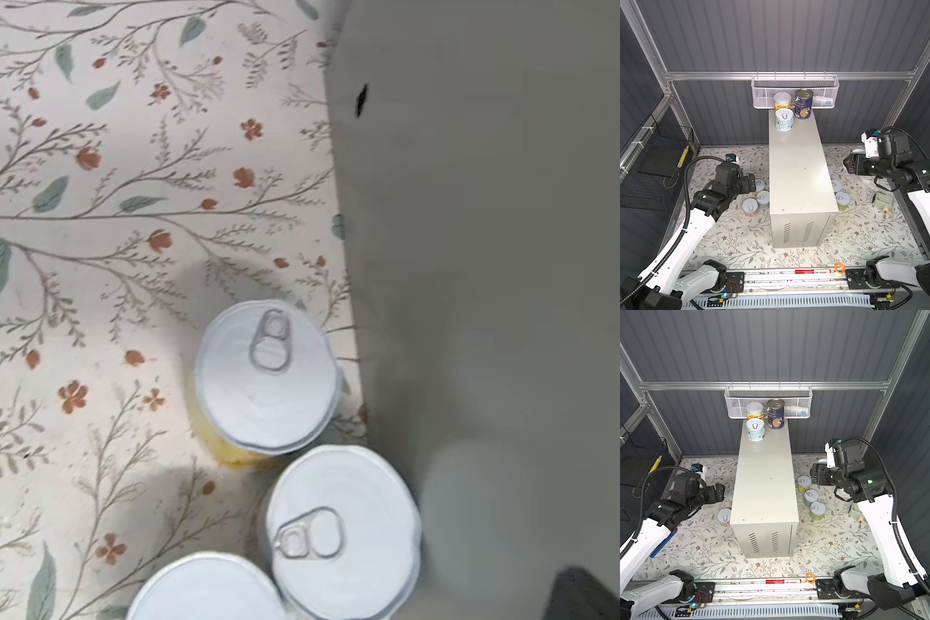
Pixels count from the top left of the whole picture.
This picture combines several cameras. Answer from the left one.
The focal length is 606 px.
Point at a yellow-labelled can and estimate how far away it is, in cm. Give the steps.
Pixel: (266, 374)
Endpoints: (192, 386), (341, 374)
Apparent span = √((341 − 192)² + (386 − 374)²) = 149 px
Real span ≈ 7.6 cm
Depth = focal length × real span / apparent span = 606 × 7.6 / 149 = 30.9 cm
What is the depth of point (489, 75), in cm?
24.0
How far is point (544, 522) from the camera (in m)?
0.204
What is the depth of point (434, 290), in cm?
28.5
